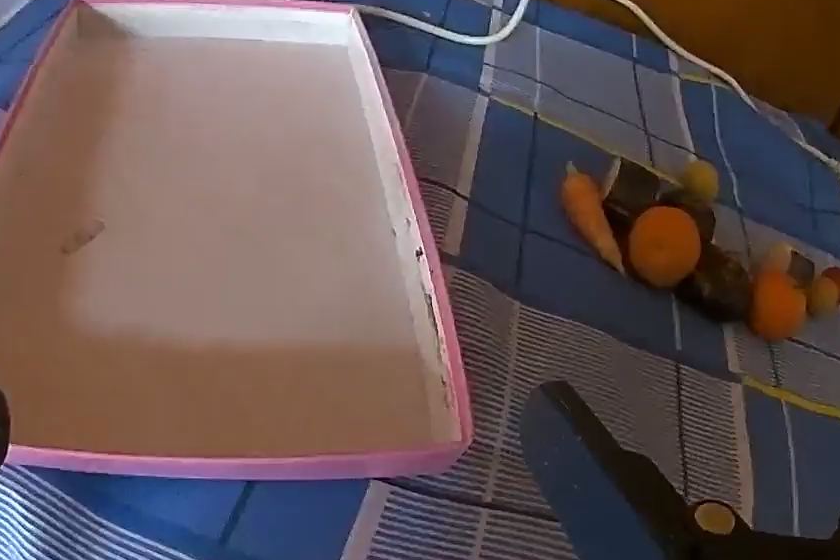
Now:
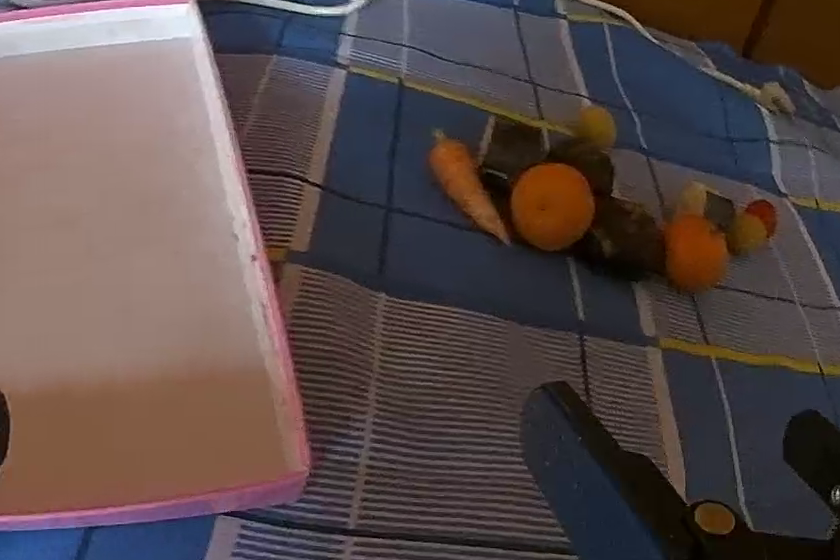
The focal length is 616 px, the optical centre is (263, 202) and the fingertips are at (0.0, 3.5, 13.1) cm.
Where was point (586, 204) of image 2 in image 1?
[694, 248]
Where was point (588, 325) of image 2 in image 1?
[684, 355]
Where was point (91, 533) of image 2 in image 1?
[252, 486]
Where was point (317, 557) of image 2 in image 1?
[456, 525]
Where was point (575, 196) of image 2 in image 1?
[685, 239]
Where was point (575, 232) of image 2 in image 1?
[681, 272]
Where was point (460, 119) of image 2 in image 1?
[586, 156]
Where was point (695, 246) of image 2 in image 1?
[777, 299]
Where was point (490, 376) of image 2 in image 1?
[604, 386]
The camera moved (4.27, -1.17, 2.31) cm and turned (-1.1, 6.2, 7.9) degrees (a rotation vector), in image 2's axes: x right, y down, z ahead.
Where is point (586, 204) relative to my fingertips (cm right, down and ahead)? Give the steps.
Match in image 1: (694, 248)
Lens distortion: too large to triangulate
Depth by eye ≈ 26.2 cm
Right of the camera ≈ 15.3 cm
Down from the camera ≈ 0.1 cm
Offset = (right, down, depth) - fingertips = (15.3, 0.1, 26.2) - (0.0, 3.5, 13.1) = (15.3, -3.4, 13.1) cm
Between the fingers? no
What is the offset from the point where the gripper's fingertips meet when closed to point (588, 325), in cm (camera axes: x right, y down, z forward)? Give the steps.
Match in image 1: (684, 355)
Lens distortion: too large to triangulate
Depth by eye ≈ 24.4 cm
Right of the camera ≈ 14.5 cm
Down from the camera ≈ 5.5 cm
Offset = (right, down, depth) - fingertips = (14.5, 5.5, 24.4) - (0.0, 3.5, 13.1) = (14.5, 2.0, 11.3) cm
Between the fingers? no
